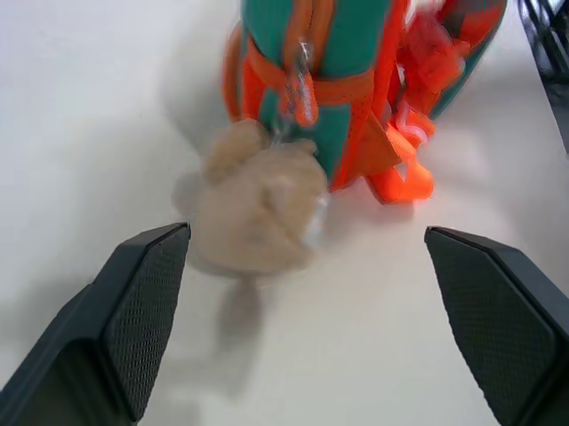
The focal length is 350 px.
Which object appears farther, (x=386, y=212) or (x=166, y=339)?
(x=386, y=212)

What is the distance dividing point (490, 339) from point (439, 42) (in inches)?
7.88

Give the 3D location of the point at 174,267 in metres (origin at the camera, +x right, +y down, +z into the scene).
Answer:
(-0.029, 0.014, 0.093)

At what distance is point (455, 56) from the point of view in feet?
0.700

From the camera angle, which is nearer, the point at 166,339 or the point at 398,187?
the point at 166,339

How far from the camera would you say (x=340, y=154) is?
0.167 meters

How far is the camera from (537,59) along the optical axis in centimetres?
37.6

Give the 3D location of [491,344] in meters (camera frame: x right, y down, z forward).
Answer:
(0.044, 0.028, 0.074)

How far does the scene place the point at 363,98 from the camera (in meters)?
0.143

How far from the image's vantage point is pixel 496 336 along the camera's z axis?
72 mm

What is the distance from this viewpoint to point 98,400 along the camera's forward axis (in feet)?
0.202

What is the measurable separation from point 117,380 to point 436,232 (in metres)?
0.087

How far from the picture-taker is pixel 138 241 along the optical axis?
8.2 centimetres

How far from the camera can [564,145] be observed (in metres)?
0.290

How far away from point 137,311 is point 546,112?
384 mm

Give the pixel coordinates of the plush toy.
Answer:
(258,209)

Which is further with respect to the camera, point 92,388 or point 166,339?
point 166,339

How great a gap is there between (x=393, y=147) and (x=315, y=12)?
0.273 ft
